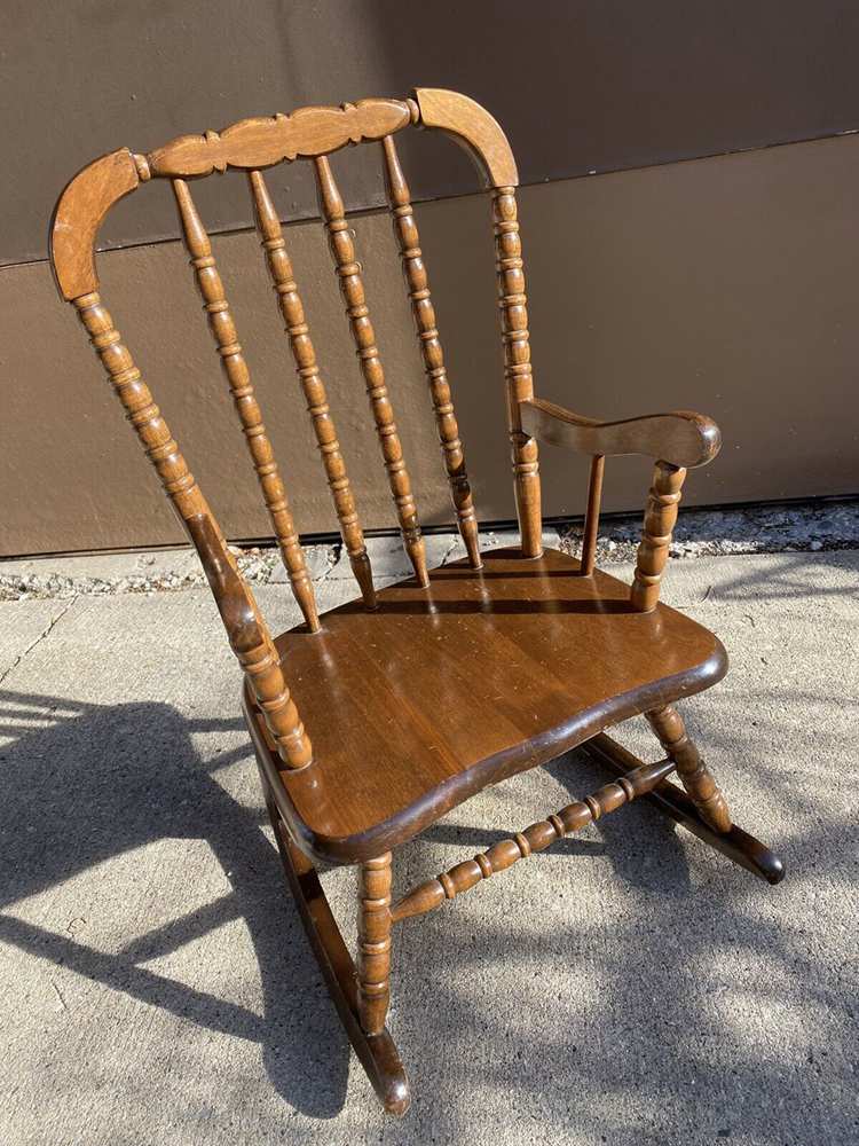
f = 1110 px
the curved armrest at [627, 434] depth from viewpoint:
911 mm
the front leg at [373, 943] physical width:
25 mm
